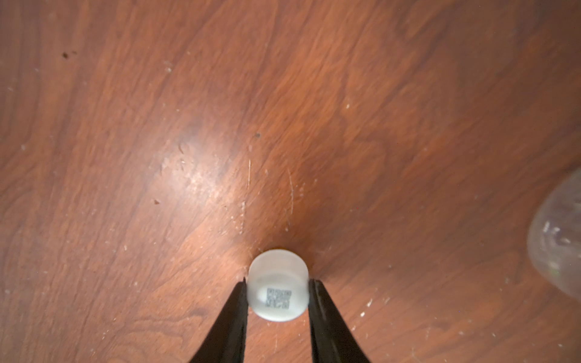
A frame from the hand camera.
Prompt: From this photo, how wide is the white cap?
1: 0.3 inches 2: 0.6 inches 3: 1.9 inches 4: 1.0 inches
Response: 4: 1.0 inches

Prompt: Depth estimate for the white cap, please.
1: 30.8 inches 2: 14.7 inches 3: 7.0 inches 4: 3.3 inches
Response: 4: 3.3 inches

